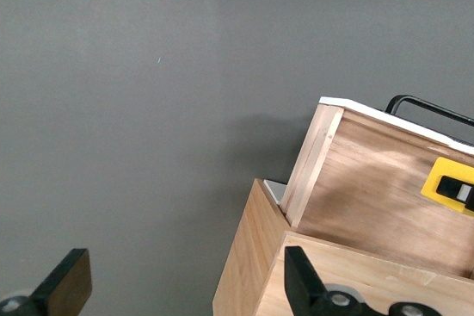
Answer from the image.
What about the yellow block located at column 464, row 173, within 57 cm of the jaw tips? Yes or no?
Yes.
